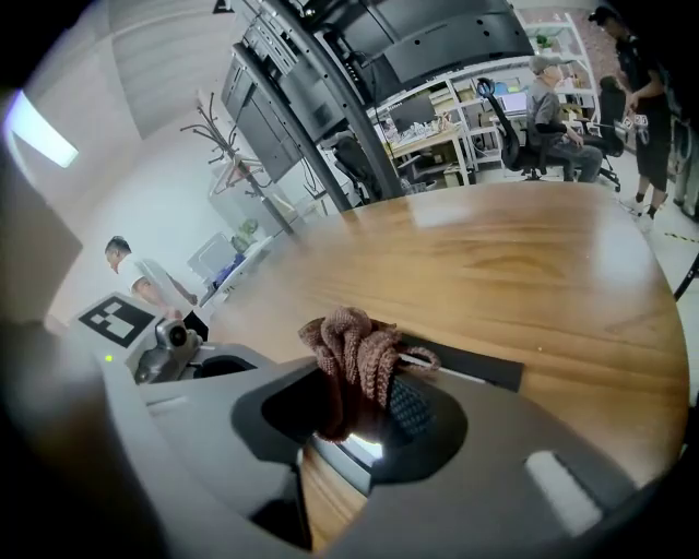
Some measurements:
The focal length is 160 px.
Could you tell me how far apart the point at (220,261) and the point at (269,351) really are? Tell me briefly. About 1097mm, straight-line.
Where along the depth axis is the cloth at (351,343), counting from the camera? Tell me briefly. 89mm, roughly.
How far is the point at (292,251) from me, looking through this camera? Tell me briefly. The depth is 533mm.
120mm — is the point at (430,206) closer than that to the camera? No.
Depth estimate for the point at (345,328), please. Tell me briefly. Somewhere near 91mm.
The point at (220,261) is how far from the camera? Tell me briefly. Somewhere near 953mm.
